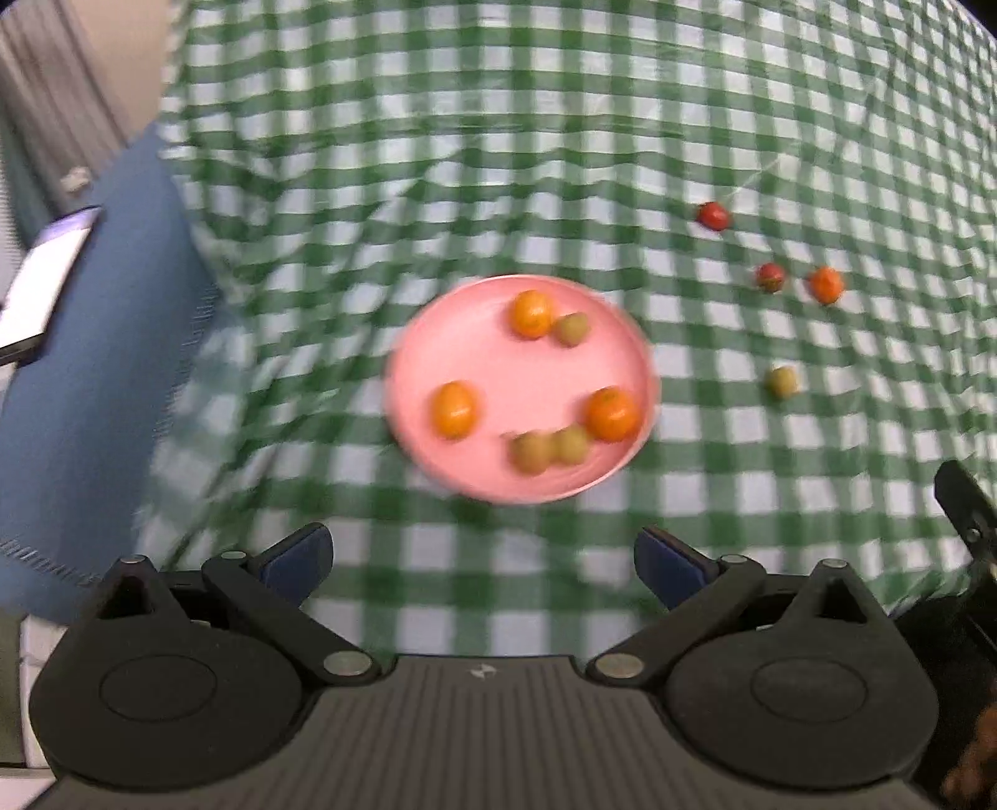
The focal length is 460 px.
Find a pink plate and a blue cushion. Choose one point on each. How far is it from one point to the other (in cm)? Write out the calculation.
Pink plate: pixel (531, 384), depth ≈ 35.6 cm
Blue cushion: pixel (164, 296), depth ≈ 31.0 cm
Difference in the image plane ≈ 31.3 cm
Depth difference = 35.6 − 31.0 = 4.6 cm
Straight-line distance = √(difference in the image plane² + depth difference²) = √(31.3² + 4.6²) = 31.6 cm
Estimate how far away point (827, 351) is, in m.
0.36
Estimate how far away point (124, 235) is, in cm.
27.7
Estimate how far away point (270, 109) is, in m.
0.41
